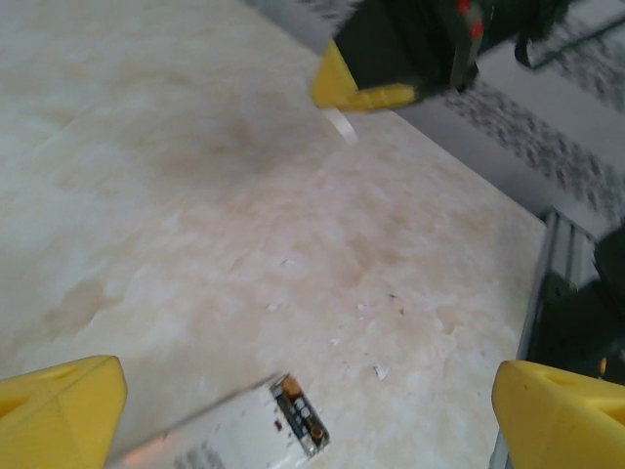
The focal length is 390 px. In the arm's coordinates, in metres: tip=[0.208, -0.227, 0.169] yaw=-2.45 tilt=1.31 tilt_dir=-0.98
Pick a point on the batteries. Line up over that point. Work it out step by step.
Batteries: pixel (301, 420)
Spot straight below the gripper: below the picture
Error right in the picture ≈ 0.052 m
Error up in the picture ≈ 0.052 m
Picture right, in the arm's axes = (cos(yaw), sin(yaw)) = (cos(-2.45), sin(-2.45)) = (-0.770, -0.638)
Picture up, in the arm's axes = (-sin(yaw), cos(yaw)) = (0.638, -0.770)
Move = error right * picture right + error up * picture up = 0.052 * (-0.770, -0.638) + 0.052 * (0.638, -0.770) = (-0.007, -0.073) m
Goal = tip + move = (0.208, -0.227) + (-0.007, -0.073) = (0.201, -0.300) m
Length of the move = sqrt((-0.007)^2 + (-0.073)^2) = 0.073 m
Lined up already (within 0.02 m)? 0.073 >= 0.02, so no
